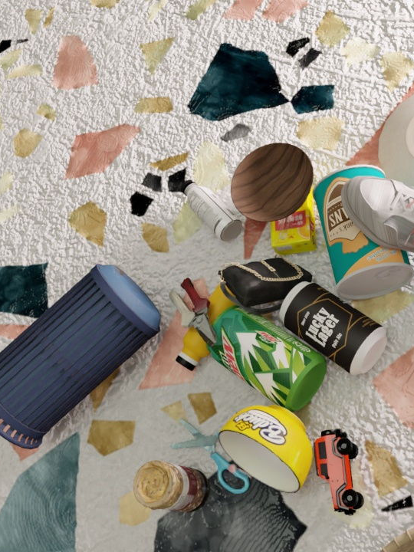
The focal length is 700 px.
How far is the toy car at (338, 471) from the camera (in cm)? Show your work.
Edges: (338, 428), (347, 515)
Actual size ≈ 10.4 cm
Apparent size = √((347 - 338)² + (515 - 428)²) = 87 px
Distance from the camera = focal length × actual size / apparent size = 700 × 10.4 / 87 = 83.7 cm
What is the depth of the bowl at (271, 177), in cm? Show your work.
Edges: (231, 182), (312, 182)
Actual size ≈ 11.2 cm
Apparent size = 312 - 231 = 81 px
Distance from the camera = focal length × actual size / apparent size = 700 × 11.2 / 81 = 96.8 cm
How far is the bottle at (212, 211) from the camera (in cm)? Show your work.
Edges: (186, 185), (237, 236)
Actual size ≈ 10.7 cm
Apparent size = √((237 - 186)² + (236 - 185)²) = 72 px
Distance from the camera = focal length × actual size / apparent size = 700 × 10.7 / 72 = 104.0 cm
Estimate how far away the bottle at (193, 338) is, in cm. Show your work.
Edges: (219, 284), (178, 362)
Actual size ≈ 12.1 cm
Apparent size = √((219 - 178)² + (362 - 284)²) = 88 px
Distance from the camera = focal length × actual size / apparent size = 700 × 12.1 / 88 = 96.2 cm
